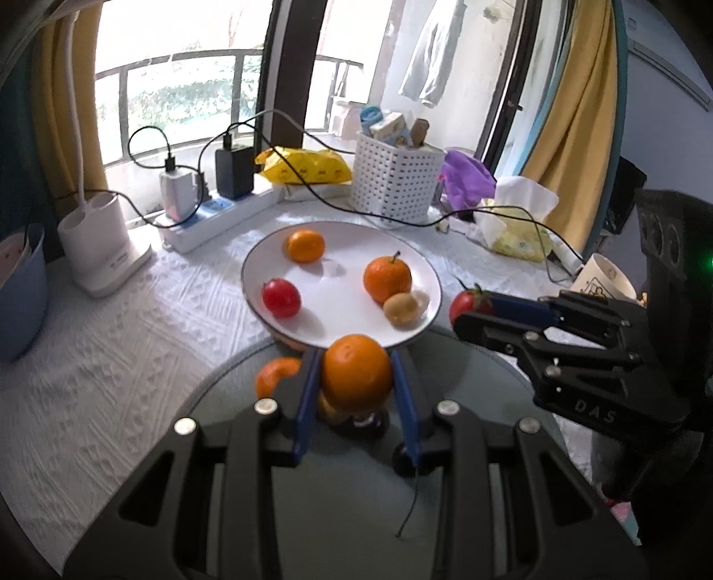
Taking 0.2 m as the threshold, is the spot at column 562, row 286 beyond it from the camera? Reply YES or NO. YES.
The spot at column 277, row 213 and the spot at column 331, row 435: which one is nearer to the camera? spot at column 331, row 435
what is distance of the white plate to the camera
(in meters) Number only. 0.258
